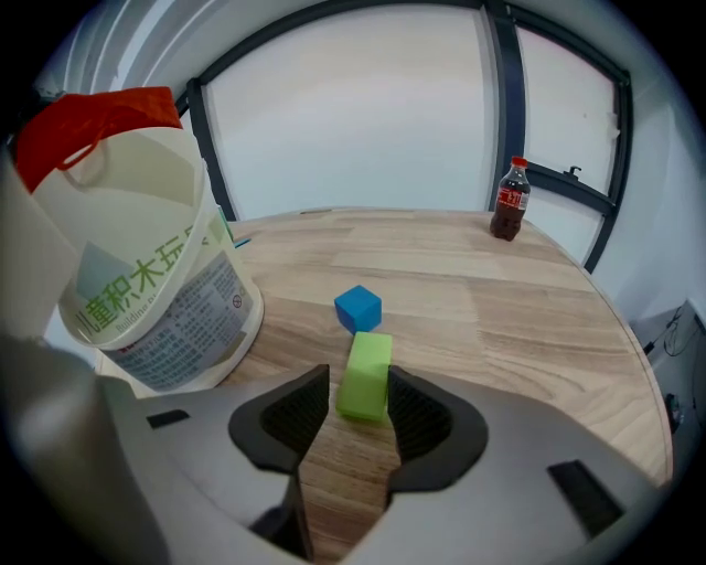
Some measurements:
Where along the depth axis is the spot at pixel [386, 404], counting from the camera? Answer: 3.8 inches.
how far away is the spot at pixel [391, 259] from the spot at pixel [271, 152] Answer: 39.4 inches.
Distance, the spot at pixel [324, 423] to the spot at pixel [435, 193]? Answer: 35.3 inches.
The spot at pixel [271, 152] farther than the spot at pixel [324, 423] by? Answer: 25.2 inches.
How far away from the viewer does the spot at pixel [416, 177] sit? Answer: 26.4 inches.
Now determine: the spot at pixel [391, 259] or the spot at pixel [435, 193], which is farther from the camera? Answer: The spot at pixel [435, 193].
